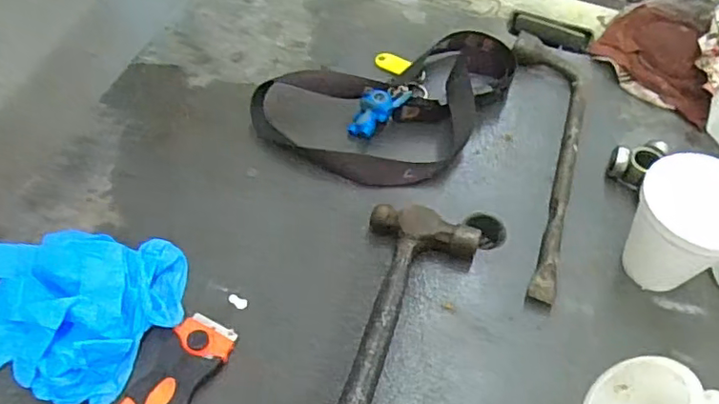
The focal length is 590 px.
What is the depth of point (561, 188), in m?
0.520
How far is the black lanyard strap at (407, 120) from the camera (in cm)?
55.6
